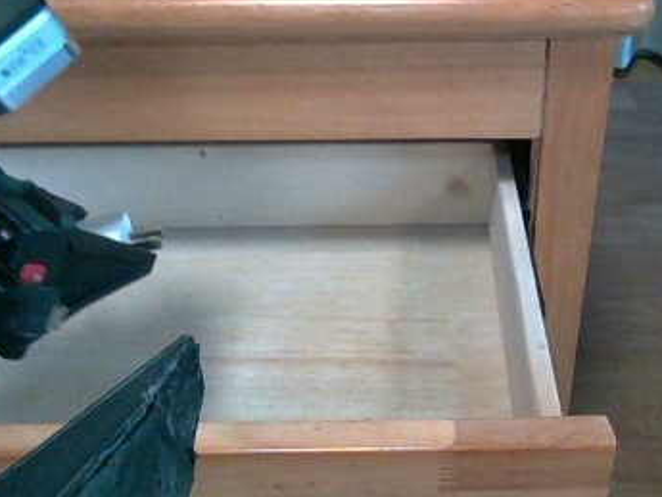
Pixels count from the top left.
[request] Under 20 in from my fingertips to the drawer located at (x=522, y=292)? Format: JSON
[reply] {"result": true}
